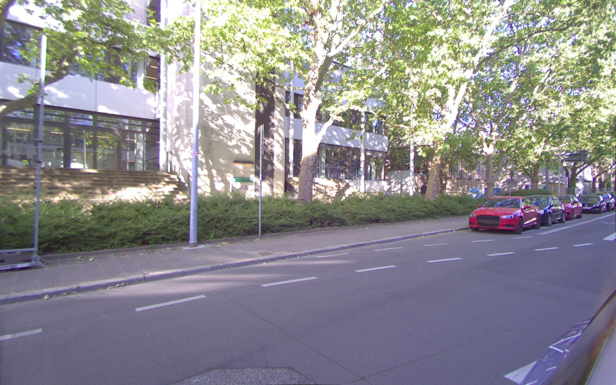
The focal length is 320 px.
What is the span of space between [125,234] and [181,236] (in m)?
1.28

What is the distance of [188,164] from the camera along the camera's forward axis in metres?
16.5

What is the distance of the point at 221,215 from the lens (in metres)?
9.17

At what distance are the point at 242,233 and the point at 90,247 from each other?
360 centimetres

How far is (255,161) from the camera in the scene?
18640mm

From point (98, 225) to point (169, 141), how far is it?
10911 mm

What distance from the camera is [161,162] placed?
1618 cm

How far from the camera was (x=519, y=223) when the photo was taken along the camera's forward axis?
39.3ft

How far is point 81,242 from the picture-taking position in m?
6.76

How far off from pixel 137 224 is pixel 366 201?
9664 mm

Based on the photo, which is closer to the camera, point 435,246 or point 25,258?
point 25,258

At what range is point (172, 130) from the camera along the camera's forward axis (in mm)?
16890

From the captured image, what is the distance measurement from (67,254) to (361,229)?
8566 mm

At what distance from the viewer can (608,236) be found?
10951 mm

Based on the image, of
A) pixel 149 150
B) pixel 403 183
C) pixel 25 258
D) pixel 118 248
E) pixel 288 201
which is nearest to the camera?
pixel 25 258

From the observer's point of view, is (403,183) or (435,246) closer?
(435,246)

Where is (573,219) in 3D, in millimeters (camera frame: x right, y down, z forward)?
(15232, 1659, 17978)

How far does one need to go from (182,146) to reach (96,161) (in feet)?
18.1

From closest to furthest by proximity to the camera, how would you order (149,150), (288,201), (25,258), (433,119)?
(25,258), (288,201), (433,119), (149,150)

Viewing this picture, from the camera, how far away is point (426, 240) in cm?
1019

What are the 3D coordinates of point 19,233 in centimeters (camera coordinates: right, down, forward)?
(-553, 83, 620)

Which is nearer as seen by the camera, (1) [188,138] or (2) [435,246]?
(2) [435,246]

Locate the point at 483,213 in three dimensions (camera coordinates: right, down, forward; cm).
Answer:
(705, 93, 1248)
